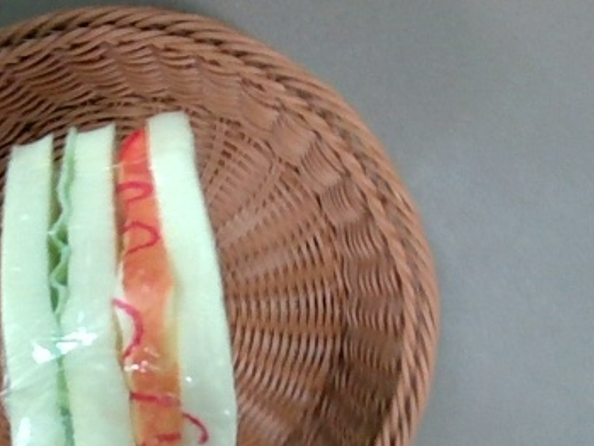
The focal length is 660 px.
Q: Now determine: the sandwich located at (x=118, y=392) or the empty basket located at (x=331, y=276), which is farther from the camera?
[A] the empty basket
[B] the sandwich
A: [A]
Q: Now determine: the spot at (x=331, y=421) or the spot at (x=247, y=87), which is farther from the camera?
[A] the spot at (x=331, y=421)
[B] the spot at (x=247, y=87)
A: [A]
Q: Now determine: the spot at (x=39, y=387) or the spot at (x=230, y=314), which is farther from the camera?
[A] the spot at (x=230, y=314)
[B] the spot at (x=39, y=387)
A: [A]
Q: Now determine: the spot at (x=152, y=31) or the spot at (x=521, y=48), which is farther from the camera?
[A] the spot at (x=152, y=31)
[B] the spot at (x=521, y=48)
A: [B]
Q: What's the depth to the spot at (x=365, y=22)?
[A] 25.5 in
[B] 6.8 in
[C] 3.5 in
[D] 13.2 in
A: [D]
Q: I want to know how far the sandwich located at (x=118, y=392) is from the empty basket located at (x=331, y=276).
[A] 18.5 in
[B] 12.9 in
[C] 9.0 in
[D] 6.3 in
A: [C]
